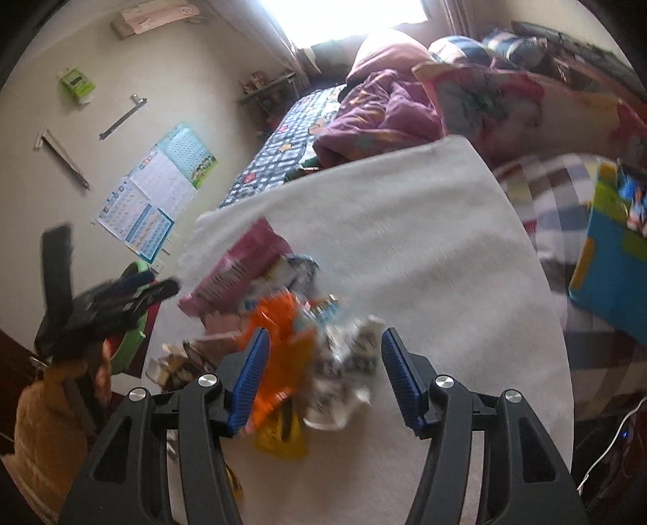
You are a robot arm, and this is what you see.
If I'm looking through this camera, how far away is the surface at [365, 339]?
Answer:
Around 18.4 cm.
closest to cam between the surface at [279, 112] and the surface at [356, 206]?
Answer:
The surface at [356, 206] sits closer.
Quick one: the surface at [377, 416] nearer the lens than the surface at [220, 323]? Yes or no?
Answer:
yes
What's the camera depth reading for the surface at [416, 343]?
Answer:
Looks like 18.9 cm.
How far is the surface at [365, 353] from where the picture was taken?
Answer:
Roughly 18.3 cm.
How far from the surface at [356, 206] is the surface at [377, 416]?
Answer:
They're about 23.7 cm apart.
